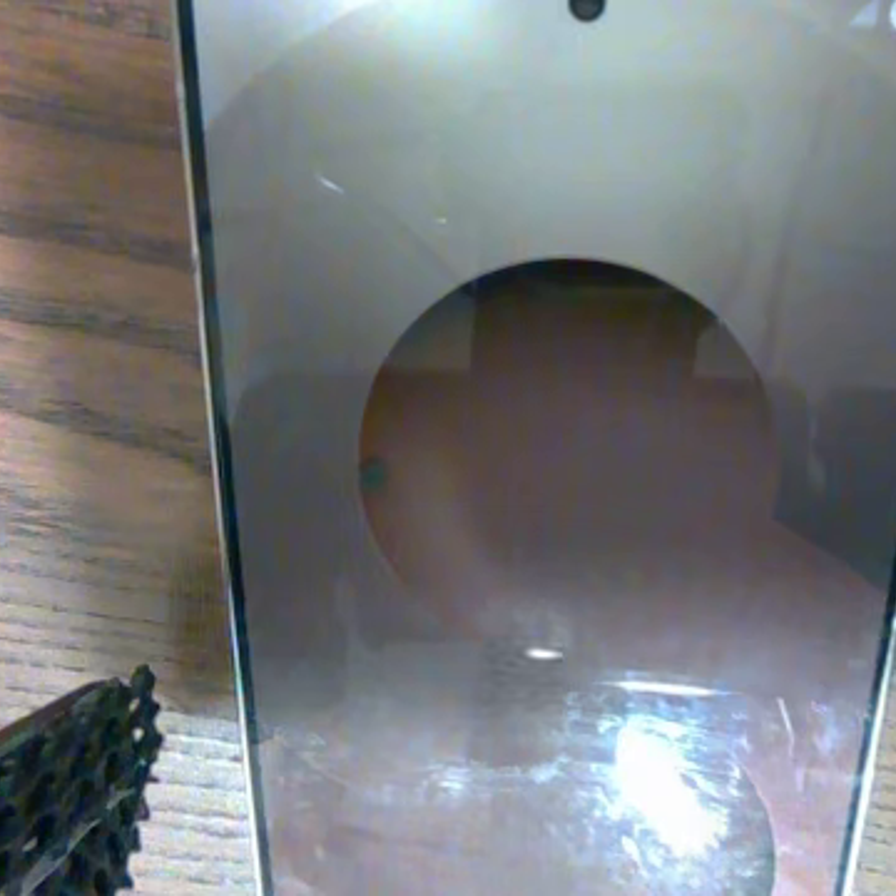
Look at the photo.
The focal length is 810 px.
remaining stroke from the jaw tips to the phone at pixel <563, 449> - 0.5 in
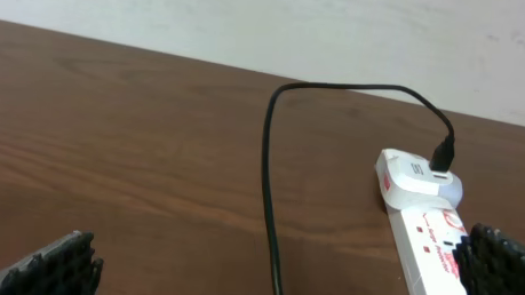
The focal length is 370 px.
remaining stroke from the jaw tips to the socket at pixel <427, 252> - 6.4 in
